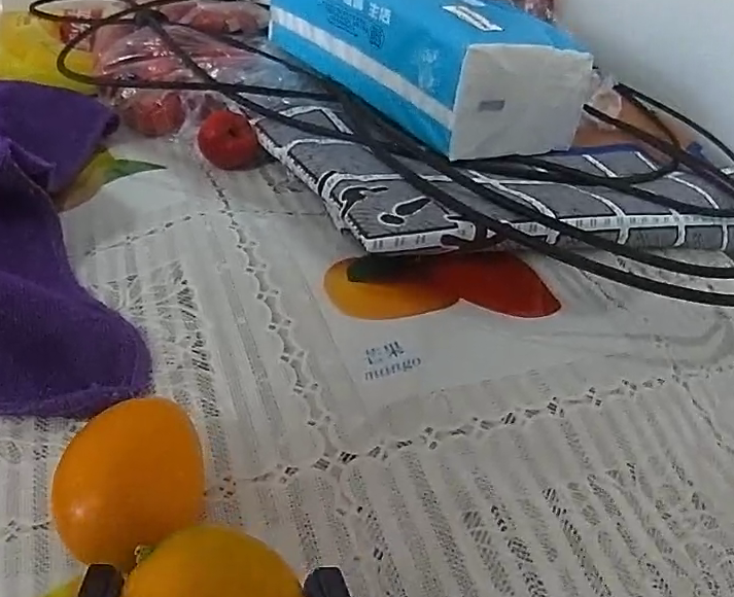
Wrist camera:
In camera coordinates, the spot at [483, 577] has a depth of 0.13 m.
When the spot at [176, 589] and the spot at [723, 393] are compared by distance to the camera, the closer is the spot at [176, 589].
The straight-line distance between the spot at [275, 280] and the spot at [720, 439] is 0.15 m.
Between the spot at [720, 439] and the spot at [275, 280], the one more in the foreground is the spot at [720, 439].
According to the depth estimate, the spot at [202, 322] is 0.19 m from the camera.
